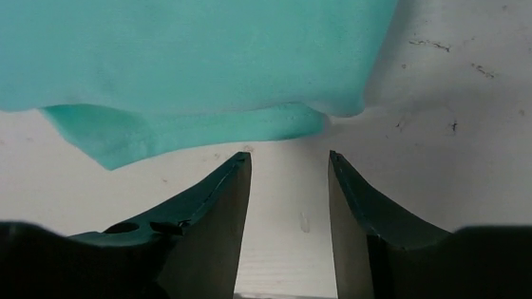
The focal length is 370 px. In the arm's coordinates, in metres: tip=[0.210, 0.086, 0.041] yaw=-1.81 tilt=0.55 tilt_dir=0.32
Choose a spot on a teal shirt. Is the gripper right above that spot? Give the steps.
Teal shirt: at (176, 18)
Spot straight below the gripper: (311, 131)
Error right in the picture ≈ -0.060 m
Error up in the picture ≈ 0.050 m
Picture right, in the arm's axes = (cos(yaw), sin(yaw)) = (cos(-1.81), sin(-1.81)) = (-0.237, -0.972)
Picture up, in the arm's axes = (-sin(yaw), cos(yaw)) = (0.972, -0.237)
Move = error right × picture right + error up × picture up = -0.060 × (-0.237, -0.972) + 0.050 × (0.972, -0.237) = (0.063, 0.046) m
Goal = tip + move = (0.210, 0.086) + (0.063, 0.046) = (0.273, 0.132) m
Distance to move = √(0.063² + 0.046²) = 0.078 m
Lined up (within 0.02 m)? 0.078 ≥ 0.02, so no
